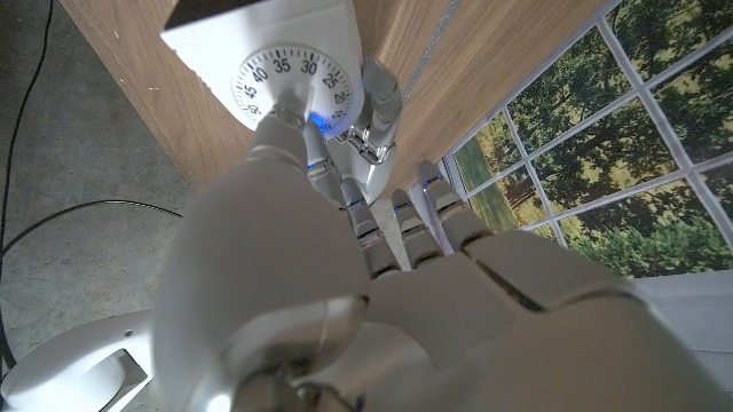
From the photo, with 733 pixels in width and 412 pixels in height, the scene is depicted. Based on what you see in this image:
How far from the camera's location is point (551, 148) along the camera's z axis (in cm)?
53.0

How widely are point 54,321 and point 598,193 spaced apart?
1328mm

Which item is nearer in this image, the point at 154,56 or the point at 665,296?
the point at 154,56

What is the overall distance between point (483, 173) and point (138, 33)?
2.384 feet

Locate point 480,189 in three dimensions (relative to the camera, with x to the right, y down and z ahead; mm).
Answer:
(332, -57, 712)

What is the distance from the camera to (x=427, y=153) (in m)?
0.793

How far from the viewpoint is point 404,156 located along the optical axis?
776 millimetres

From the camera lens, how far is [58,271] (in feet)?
2.389

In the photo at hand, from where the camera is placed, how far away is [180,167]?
0.601 meters

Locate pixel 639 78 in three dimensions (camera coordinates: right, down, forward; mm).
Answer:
(434, -191, 400)

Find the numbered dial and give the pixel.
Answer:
[286,79]

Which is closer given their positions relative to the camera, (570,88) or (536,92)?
(570,88)

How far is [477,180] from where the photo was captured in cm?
71.9

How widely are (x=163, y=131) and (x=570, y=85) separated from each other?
773 mm

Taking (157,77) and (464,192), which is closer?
(157,77)

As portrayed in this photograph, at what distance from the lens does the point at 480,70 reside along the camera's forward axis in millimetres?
504

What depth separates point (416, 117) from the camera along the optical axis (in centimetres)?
60.6

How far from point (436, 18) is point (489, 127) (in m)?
0.355
